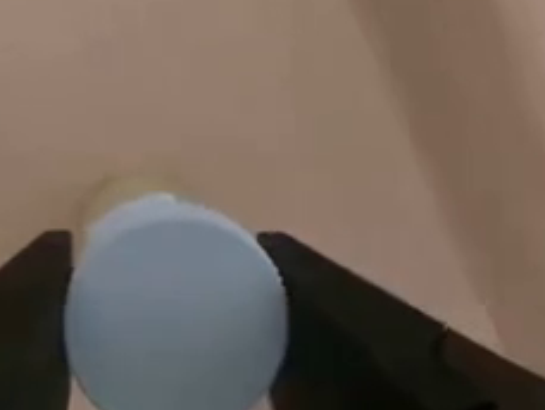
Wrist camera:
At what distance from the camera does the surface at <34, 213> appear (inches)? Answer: Looks like 5.7 in.
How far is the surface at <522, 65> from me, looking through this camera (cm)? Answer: 16.9 cm, roughly.
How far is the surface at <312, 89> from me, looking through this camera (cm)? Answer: That's 15.7 cm.
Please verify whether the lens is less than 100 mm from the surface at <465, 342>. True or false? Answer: True.
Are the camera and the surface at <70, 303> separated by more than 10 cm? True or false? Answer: False.
